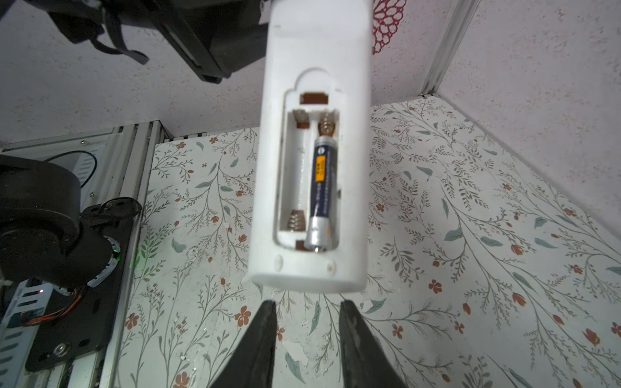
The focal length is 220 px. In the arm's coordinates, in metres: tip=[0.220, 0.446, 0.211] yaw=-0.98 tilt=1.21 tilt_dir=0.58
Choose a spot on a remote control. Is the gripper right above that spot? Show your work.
Remote control: pixel (315, 67)
Going straight down, the gripper lands at: (306, 312)
Error right in the image ≈ 0.004 m
Error up in the image ≈ 0.069 m
Image right, in the arm's axes = (cos(yaw), sin(yaw)) = (cos(-0.98), sin(-0.98)) = (0.557, -0.830)
Image up, in the arm's axes = (-sin(yaw), cos(yaw)) = (0.830, 0.557)
Move = error right · image right + error up · image up = 0.004 · (0.557, -0.830) + 0.069 · (0.830, 0.557) = (0.059, 0.035) m
New position = tip + move = (0.220, 0.446) + (0.059, 0.035) = (0.279, 0.481) m
Length of the move = √(0.059² + 0.035²) = 0.069 m
Lined up (within 0.02 m)? 0.069 ≥ 0.02, so no
